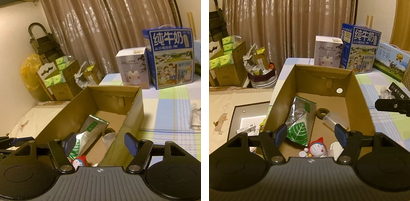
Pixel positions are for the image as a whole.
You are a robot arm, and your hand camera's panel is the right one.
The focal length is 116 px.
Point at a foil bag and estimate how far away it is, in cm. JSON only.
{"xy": [301, 119], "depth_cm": 32.5}
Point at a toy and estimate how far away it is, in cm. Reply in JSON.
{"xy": [317, 149], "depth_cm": 25.4}
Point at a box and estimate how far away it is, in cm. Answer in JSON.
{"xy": [359, 99], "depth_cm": 30.6}
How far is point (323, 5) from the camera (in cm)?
110.4
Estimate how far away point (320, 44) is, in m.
0.507
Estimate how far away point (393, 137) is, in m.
0.323
